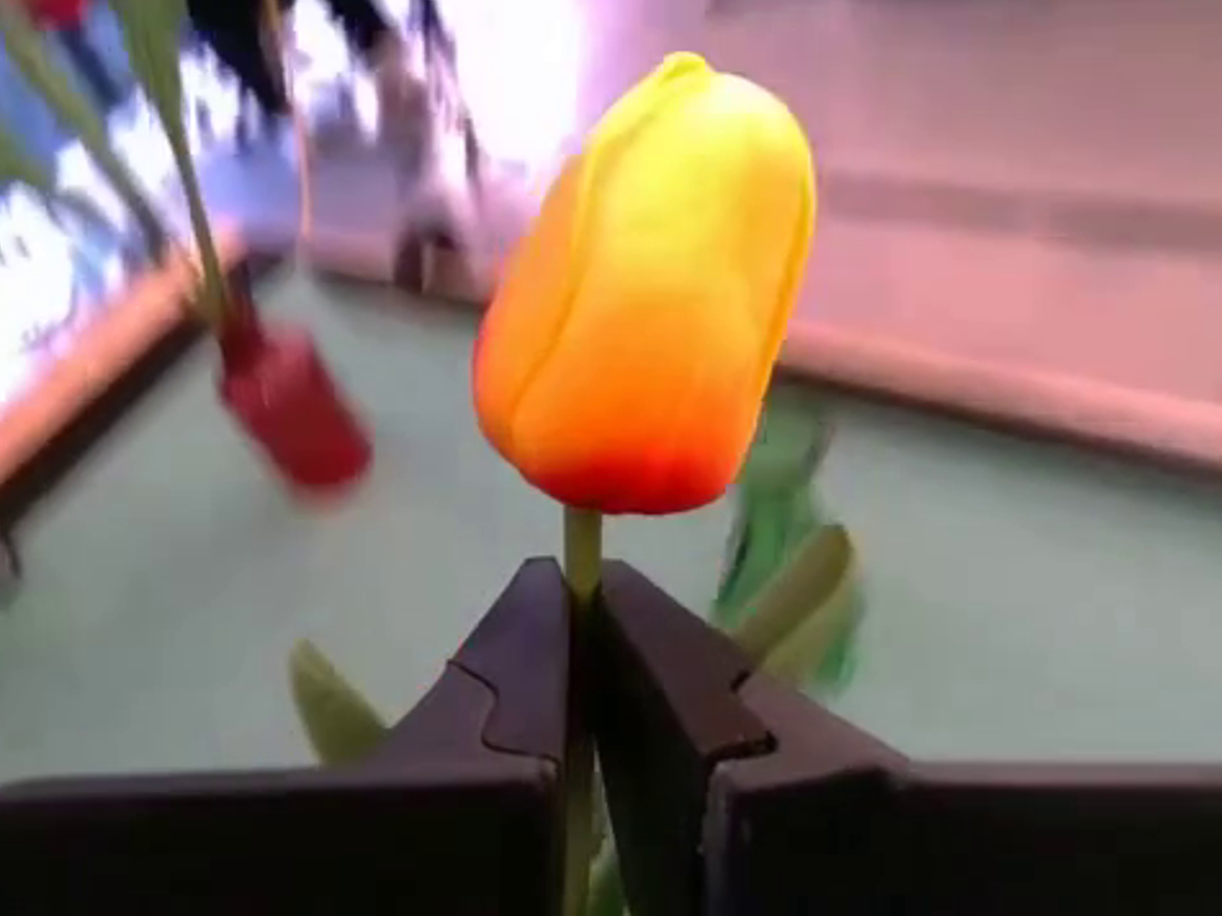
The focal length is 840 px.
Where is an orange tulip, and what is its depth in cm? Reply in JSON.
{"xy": [644, 299], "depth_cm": 8.3}
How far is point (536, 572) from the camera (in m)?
0.099
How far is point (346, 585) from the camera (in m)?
0.444
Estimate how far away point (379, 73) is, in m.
2.980
